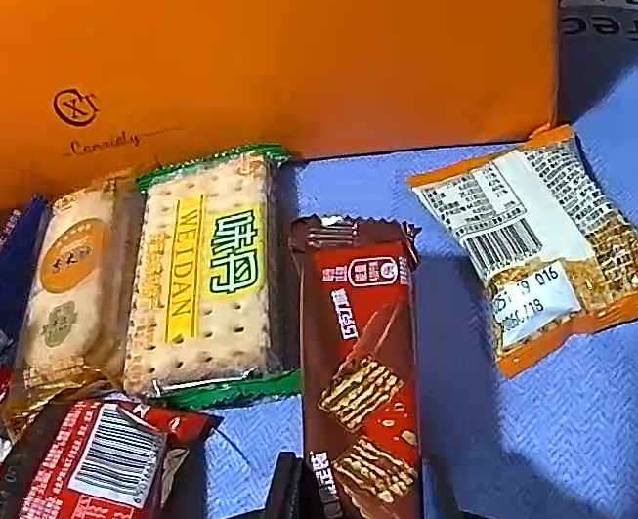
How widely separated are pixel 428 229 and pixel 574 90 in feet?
0.291

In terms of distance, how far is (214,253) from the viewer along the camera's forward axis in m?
0.196

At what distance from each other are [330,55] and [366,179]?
51 mm

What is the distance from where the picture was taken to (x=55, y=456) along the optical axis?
0.155 meters

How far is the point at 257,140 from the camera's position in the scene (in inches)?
8.86

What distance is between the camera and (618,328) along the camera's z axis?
6.21 inches

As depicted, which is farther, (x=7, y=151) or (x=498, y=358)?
(x=7, y=151)

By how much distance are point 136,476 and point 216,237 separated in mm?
83

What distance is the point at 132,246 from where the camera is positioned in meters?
0.211

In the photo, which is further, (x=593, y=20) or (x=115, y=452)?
(x=593, y=20)

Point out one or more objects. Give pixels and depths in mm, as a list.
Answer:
- orange box (202, 16): 178 mm
- brown wafer bar (370, 436): 118 mm
- small snack packet (546, 250): 161 mm

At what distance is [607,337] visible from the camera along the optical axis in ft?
0.517

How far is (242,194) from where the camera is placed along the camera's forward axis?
209mm

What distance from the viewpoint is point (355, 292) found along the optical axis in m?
0.138

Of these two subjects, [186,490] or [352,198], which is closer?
[186,490]

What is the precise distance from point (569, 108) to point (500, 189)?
62mm

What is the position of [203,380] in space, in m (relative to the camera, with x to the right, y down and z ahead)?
(-0.034, 0.035, 0.171)

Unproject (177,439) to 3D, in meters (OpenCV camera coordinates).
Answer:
(-0.043, 0.053, 0.172)
